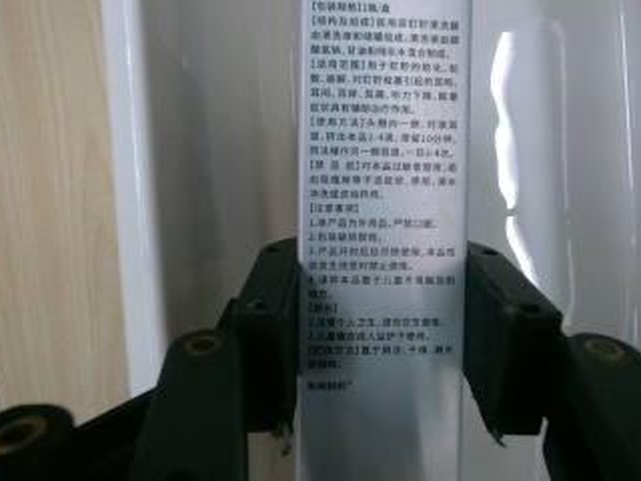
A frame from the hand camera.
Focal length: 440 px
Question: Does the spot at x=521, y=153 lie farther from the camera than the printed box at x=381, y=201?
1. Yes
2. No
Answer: 1.

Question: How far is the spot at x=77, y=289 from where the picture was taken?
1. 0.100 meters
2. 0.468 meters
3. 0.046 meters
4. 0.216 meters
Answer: 4.

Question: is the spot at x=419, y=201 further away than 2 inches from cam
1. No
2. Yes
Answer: 2.

